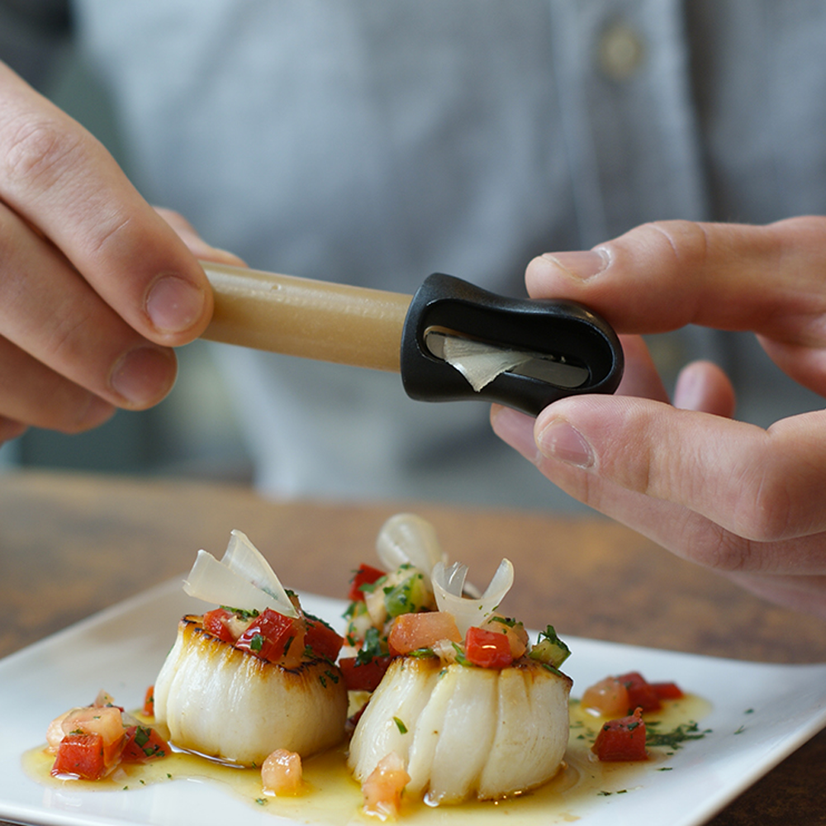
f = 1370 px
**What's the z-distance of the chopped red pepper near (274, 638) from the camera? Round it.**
Approximately 11 inches

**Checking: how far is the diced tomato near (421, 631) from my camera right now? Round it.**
Approximately 11 inches

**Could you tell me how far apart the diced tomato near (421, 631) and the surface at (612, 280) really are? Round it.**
Approximately 3 inches

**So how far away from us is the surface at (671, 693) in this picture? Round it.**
Approximately 12 inches

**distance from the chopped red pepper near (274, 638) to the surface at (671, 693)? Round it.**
Approximately 4 inches

